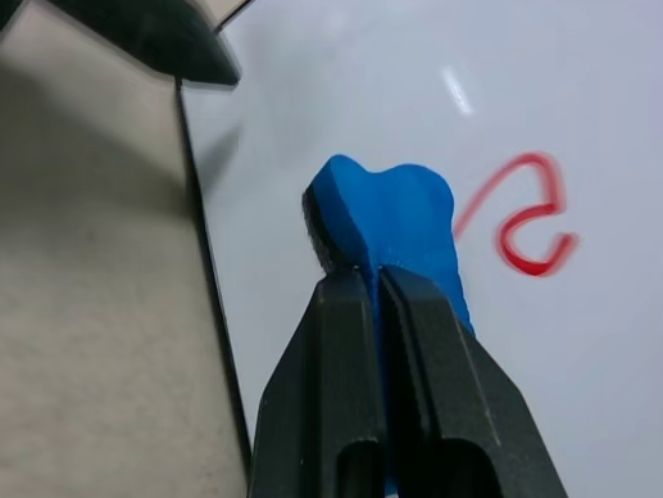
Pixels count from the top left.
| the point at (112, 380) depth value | 14.5 cm |
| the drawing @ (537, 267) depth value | 12.6 cm |
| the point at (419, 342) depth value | 7.0 cm |
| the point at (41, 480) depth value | 12.2 cm |
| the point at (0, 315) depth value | 13.3 cm |
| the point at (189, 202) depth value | 20.2 cm |
